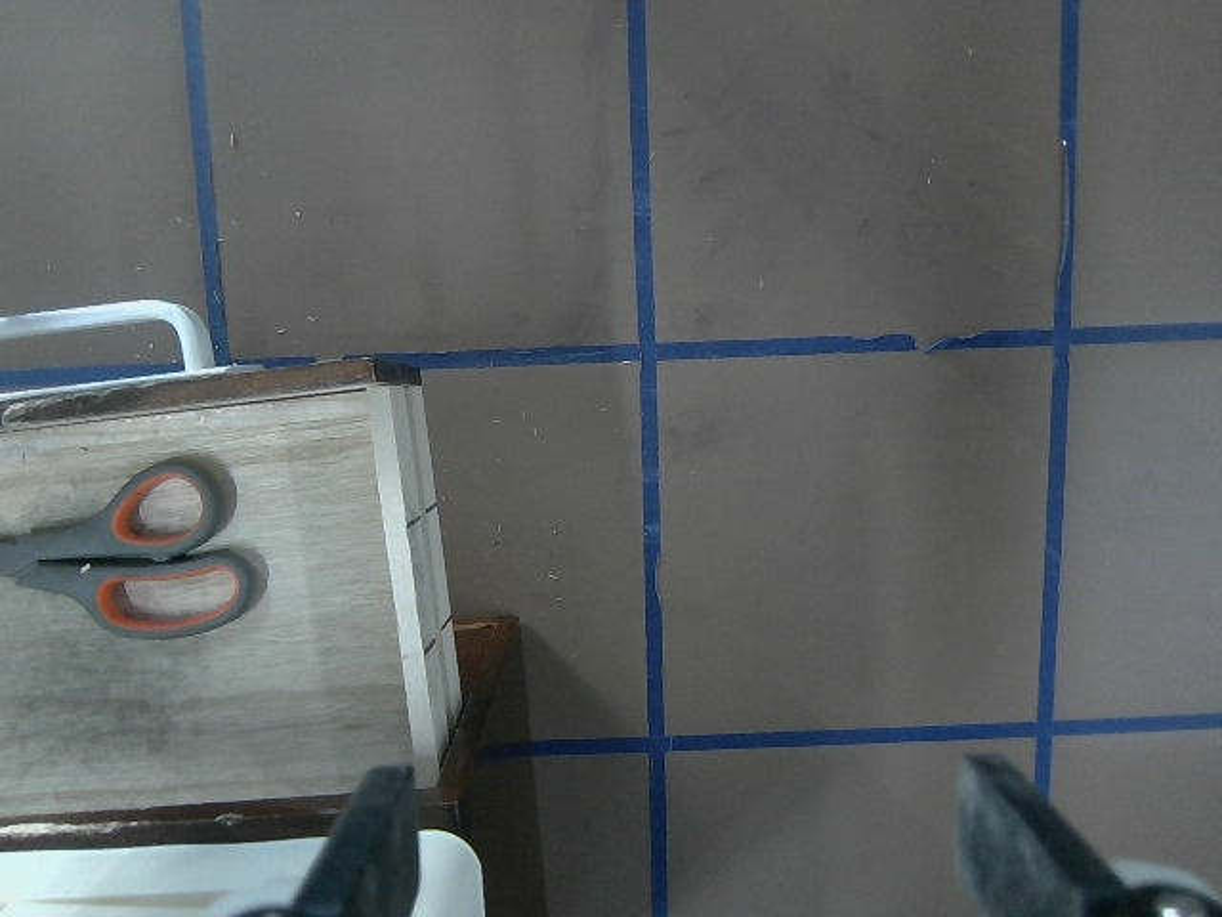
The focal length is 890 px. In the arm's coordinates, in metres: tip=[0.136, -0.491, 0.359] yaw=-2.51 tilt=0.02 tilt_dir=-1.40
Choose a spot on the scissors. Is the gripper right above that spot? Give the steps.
Scissors: pixel (117, 562)
Where the gripper would land: (634, 509)
Gap right in the picture ≈ -0.233 m
Gap up in the picture ≈ -0.002 m
Picture right, in the arm's axes = (cos(yaw), sin(yaw)) = (cos(-2.51), sin(-2.51)) = (-0.807, -0.590)
Picture up, in the arm's axes = (-sin(yaw), cos(yaw)) = (0.590, -0.807)
Move = gap right * picture right + gap up * picture up = -0.233 * (-0.807, -0.590) + (-0.002) * (0.590, -0.807) = (0.187, 0.139) m
Target = tip + move = (0.136, -0.491) + (0.187, 0.139) = (0.323, -0.352) m
Length of the move = sqrt(0.187^2 + 0.139^2) = 0.233 m
Lined up (within 0.02 m)? 0.233 >= 0.02, so no
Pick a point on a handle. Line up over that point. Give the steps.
Handle: pixel (188, 597)
Where the gripper would land: (634, 509)
Gap right in the picture ≈ -0.204 m
Gap up in the picture ≈ -0.019 m
Picture right, in the arm's axes = (cos(yaw), sin(yaw)) = (cos(-2.51), sin(-2.51)) = (-0.807, -0.590)
Picture up, in the arm's axes = (-sin(yaw), cos(yaw)) = (0.590, -0.807)
Move = gap right * picture right + gap up * picture up = -0.204 * (-0.807, -0.590) + (-0.019) * (0.590, -0.807) = (0.153, 0.136) m
Target = tip + move = (0.136, -0.491) + (0.153, 0.136) = (0.289, -0.355) m
Length of the move = sqrt(0.153^2 + 0.136^2) = 0.205 m
Lined up before the move (within 0.02 m)? 0.205 >= 0.02, so no
